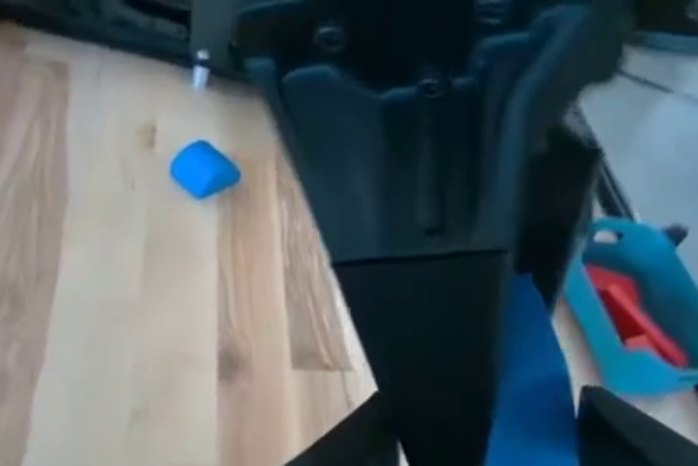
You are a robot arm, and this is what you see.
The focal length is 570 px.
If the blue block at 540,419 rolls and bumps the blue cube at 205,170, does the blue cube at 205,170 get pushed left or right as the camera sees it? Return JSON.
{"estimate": "left"}
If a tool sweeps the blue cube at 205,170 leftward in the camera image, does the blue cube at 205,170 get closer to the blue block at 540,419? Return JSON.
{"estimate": "no"}
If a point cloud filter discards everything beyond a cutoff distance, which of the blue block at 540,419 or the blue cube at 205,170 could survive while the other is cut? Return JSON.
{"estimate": "the blue block"}
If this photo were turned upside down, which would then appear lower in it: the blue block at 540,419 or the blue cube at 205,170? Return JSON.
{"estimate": "the blue cube"}
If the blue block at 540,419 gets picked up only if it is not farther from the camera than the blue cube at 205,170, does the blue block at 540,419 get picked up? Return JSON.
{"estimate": "yes"}
